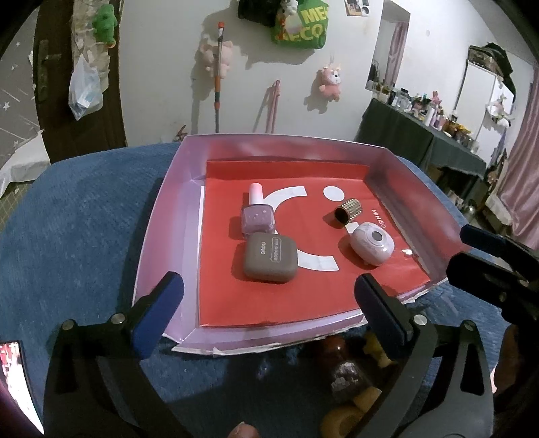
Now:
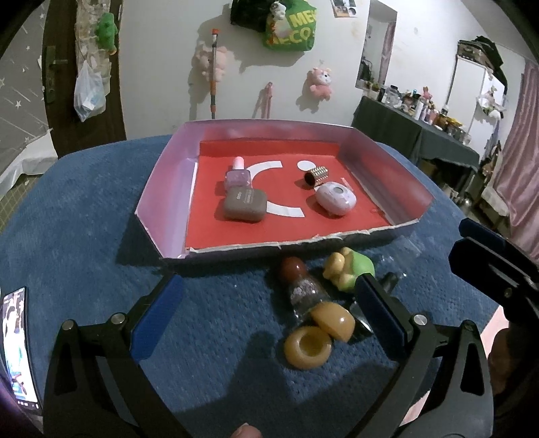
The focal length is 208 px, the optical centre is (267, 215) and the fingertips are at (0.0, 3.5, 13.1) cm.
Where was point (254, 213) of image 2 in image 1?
[284, 274]
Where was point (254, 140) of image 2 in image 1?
[273, 160]
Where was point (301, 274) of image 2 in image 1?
[342, 355]
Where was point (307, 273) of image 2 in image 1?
[348, 353]
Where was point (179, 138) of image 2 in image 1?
[183, 157]
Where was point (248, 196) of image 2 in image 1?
[275, 250]
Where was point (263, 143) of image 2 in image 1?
[283, 163]
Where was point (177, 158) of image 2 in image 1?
[179, 182]
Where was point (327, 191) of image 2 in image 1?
[365, 237]
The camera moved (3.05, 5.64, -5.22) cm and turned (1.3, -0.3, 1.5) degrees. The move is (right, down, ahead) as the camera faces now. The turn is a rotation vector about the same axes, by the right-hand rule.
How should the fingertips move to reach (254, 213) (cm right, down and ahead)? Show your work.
Same point in image 1: (284, 274)
Lens distortion: small
Corrected for the turn = (284, 274) rotated by (-1.3, 0.3, -1.5) degrees = (287, 279)
Parallax in y = 279 - 213 = 66 px
Pixels from centre = 279 - 215 = 64 px
Depth = (focal length * move down - pixels from centre * move ahead) / parallax = (208 * 5.64 - 64 * (-5.22)) / 66 = (1173.12 - (-334.08)) / 66 = 1507.2 / 66 = 22.8 cm
Right of the camera = (x - centre x) * depth / focal length = (254 - 267) * 22.8 / 208 = -1.4 cm
Down from the camera = (y - centre y) * depth / focal length = (213 - 215) * 22.8 / 208 = -0.2 cm
Offset = (right, down, depth) - fingertips = (-1.4, -0.2, 22.8) - (0.0, 3.5, 13.1) = (-1.4, -3.7, 9.7) cm
Would closing now pinch that exact spot? no
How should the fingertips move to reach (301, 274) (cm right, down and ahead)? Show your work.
Same point in image 1: (342, 355)
Lens distortion: too large to triangulate
Depth ~ 16.7 cm
Right of the camera ~ 2.8 cm
Down from the camera ~ 4.9 cm
Offset = (right, down, depth) - fingertips = (2.8, 4.9, 16.7) - (0.0, 3.5, 13.1) = (2.8, 1.4, 3.6) cm
Would closing now pinch that exact spot? no
